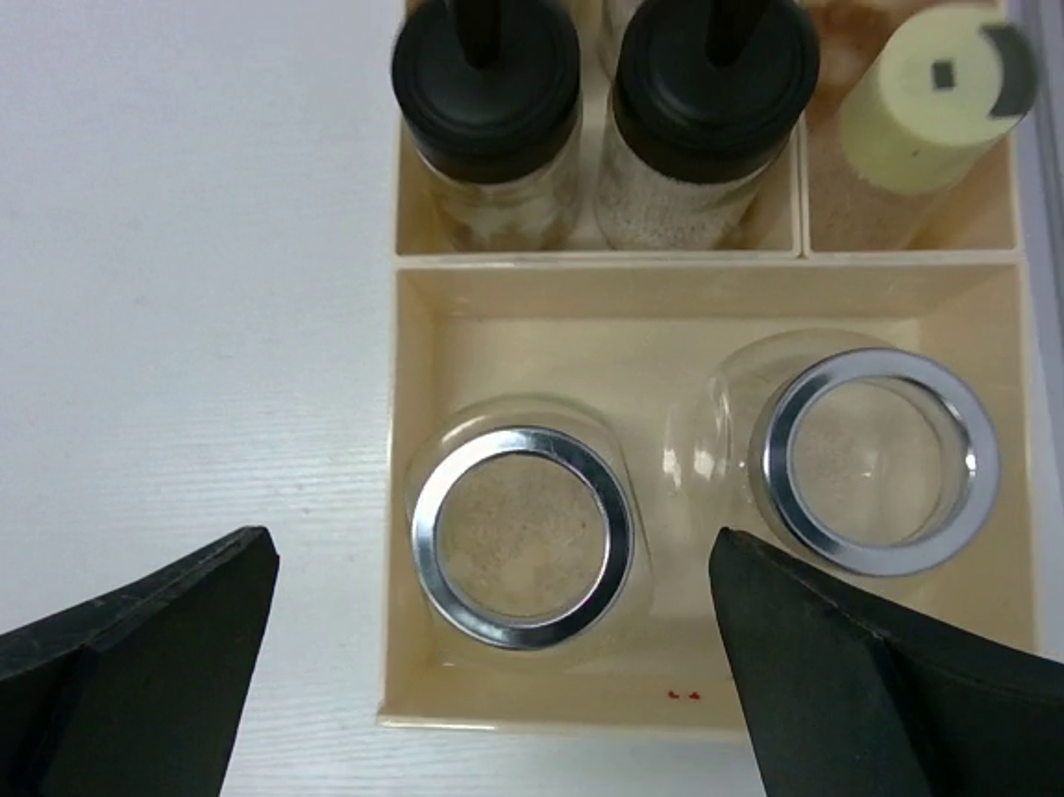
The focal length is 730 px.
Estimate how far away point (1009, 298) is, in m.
0.253
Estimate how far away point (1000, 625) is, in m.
0.255
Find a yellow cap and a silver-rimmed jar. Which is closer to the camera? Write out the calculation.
Yellow cap: at (948, 87), depth ≈ 21.8 cm
Silver-rimmed jar: at (837, 444), depth ≈ 31.3 cm
Compare the depths: 21.8 < 31.3
Closer to the camera: yellow cap
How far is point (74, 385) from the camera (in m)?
0.351
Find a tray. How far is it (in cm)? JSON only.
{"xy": [615, 331], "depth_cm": 32.9}
